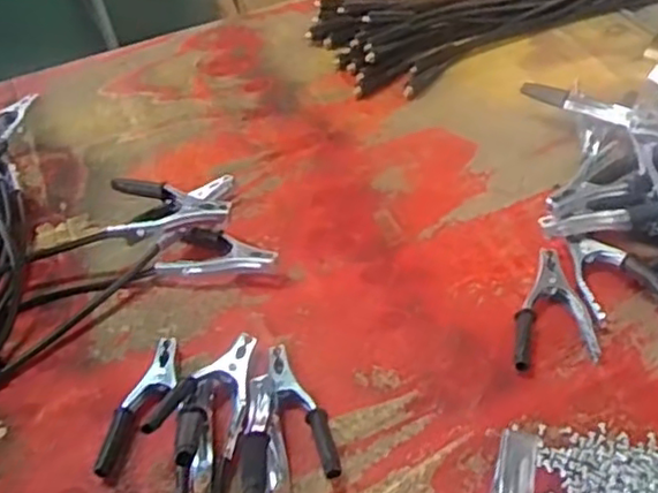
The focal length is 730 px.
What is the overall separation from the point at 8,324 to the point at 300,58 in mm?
578

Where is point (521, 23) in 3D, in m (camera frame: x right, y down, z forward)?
(0.300, -0.348, 1.134)

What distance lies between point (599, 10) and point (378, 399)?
77.8 cm

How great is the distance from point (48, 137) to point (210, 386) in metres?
0.501

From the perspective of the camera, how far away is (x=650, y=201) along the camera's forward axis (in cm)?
77.0

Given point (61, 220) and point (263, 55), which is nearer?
point (61, 220)

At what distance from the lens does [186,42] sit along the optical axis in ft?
3.893

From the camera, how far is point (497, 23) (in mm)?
1129

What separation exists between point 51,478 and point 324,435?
24.6 cm

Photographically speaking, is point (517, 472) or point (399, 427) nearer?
point (517, 472)

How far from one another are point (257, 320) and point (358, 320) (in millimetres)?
107

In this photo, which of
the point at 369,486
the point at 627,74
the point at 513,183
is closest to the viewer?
the point at 369,486

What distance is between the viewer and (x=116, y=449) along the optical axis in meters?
0.663

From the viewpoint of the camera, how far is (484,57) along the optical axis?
1096mm

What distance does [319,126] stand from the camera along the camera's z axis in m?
0.997

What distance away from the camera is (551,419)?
0.668m

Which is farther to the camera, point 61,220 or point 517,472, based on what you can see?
point 61,220

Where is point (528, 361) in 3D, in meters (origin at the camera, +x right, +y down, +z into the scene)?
(0.191, 0.110, 0.696)

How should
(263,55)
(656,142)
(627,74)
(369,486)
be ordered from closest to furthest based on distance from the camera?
(369,486)
(656,142)
(627,74)
(263,55)

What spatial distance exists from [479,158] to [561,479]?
0.442 metres

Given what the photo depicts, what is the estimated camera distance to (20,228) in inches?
34.03

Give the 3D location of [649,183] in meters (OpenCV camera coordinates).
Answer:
(0.343, -0.067, 0.775)

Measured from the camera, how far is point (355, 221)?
866 millimetres
